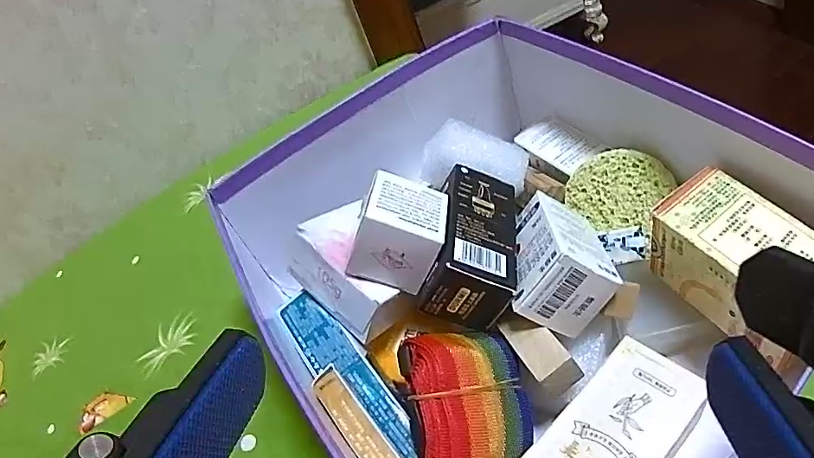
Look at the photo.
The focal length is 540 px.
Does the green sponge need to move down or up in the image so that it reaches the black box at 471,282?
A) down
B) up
A
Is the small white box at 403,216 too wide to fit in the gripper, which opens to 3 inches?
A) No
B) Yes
A
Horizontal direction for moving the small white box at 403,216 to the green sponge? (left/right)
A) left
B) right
B
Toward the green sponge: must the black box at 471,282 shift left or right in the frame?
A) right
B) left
A
